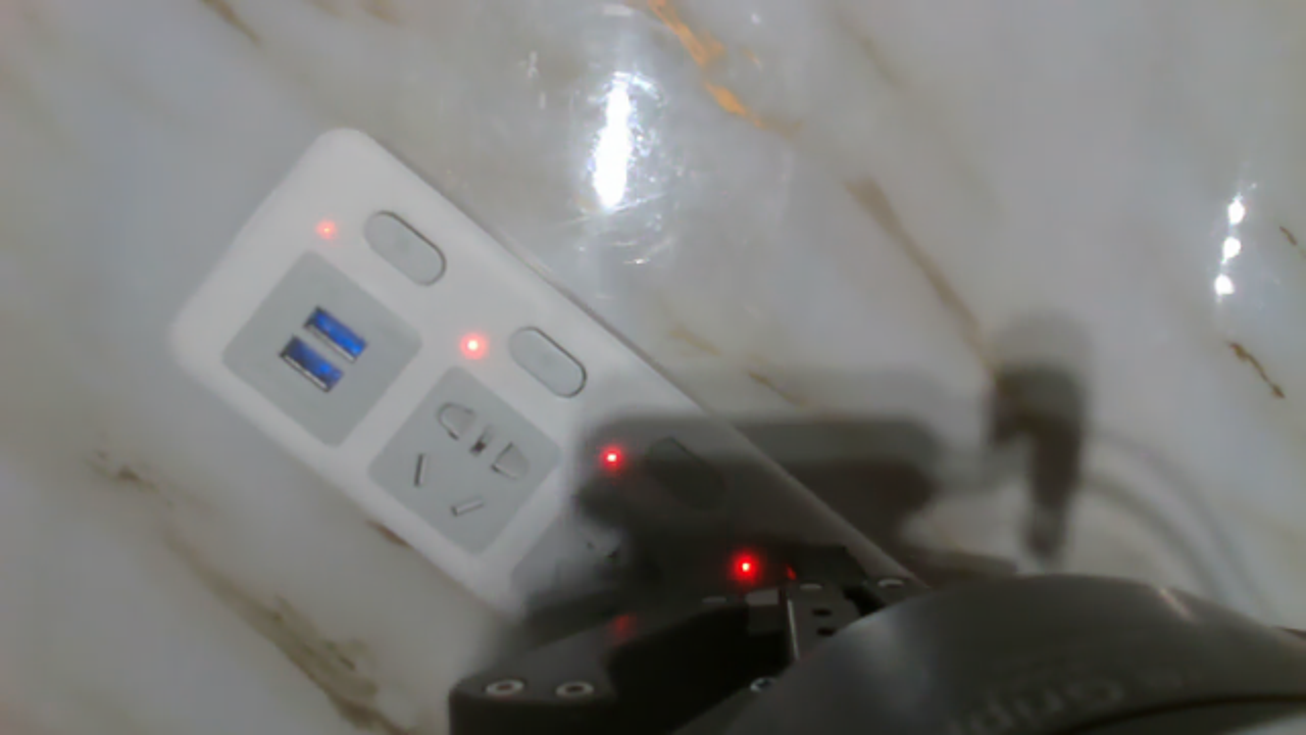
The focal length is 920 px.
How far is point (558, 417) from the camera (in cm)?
22.0
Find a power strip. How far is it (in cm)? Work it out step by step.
Pixel: (374, 329)
Edges: (430, 559), (611, 333)
Size in pixels = sqrt((611 - 430)^2 + (559 - 333)^2) = 290 px
Physical size ≈ 6.9 cm
Distance from the camera = focal length * physical size / size in pixels = 920 * 6.9 / 290 = 21.9 cm
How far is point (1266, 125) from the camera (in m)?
0.253
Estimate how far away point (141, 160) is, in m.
0.240
